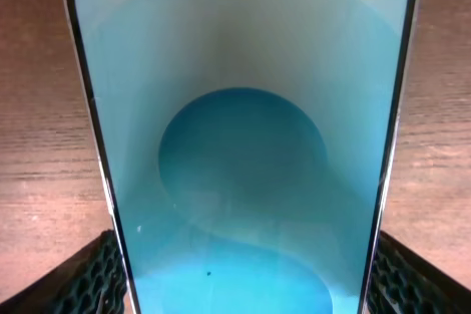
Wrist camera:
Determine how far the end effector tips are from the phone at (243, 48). The fingertips are 5.8 centimeters from the phone at (243, 48).
